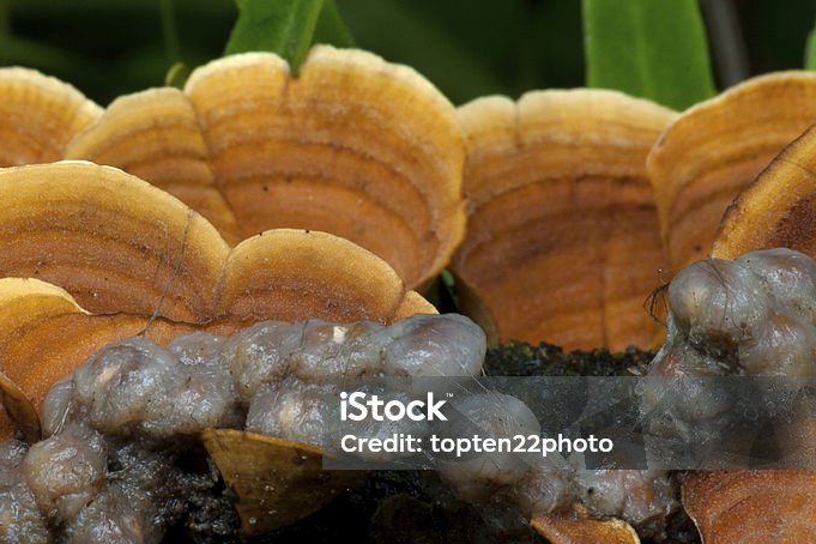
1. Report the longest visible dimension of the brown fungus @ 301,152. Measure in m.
0.034 m.
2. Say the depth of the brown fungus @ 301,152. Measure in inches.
7.3 in.
